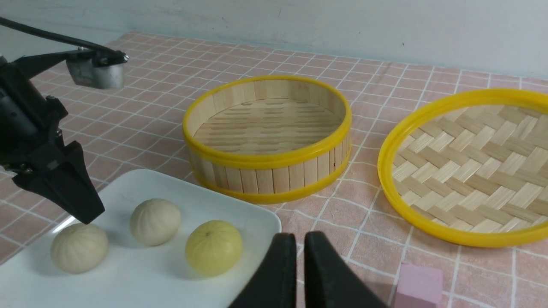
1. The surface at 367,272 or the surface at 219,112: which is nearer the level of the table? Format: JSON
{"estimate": "surface at 367,272"}
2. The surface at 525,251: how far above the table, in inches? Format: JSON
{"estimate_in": 0.0}
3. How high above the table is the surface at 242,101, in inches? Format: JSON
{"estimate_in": 1.3}
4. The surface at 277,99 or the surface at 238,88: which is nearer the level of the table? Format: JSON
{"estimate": "surface at 277,99"}
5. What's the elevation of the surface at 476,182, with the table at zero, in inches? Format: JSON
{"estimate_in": 0.6}
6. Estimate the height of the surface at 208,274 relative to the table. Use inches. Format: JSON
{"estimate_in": 0.7}
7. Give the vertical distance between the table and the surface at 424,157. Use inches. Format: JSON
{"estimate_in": 0.6}
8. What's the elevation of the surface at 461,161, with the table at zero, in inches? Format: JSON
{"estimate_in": 0.8}
